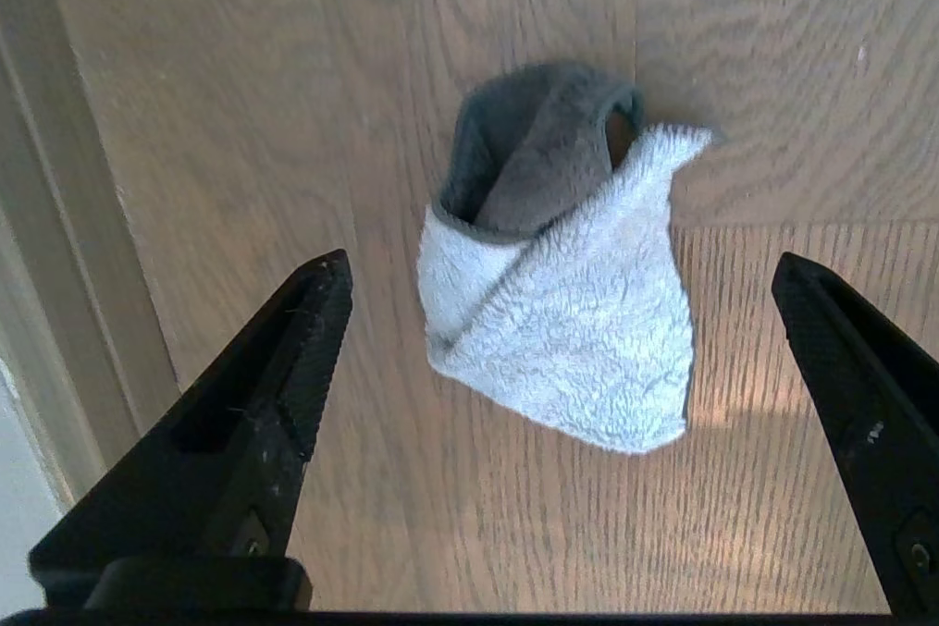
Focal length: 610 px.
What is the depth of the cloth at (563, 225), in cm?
24.3
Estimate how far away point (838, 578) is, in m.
0.33
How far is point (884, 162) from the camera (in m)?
0.23
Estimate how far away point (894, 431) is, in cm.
8.4
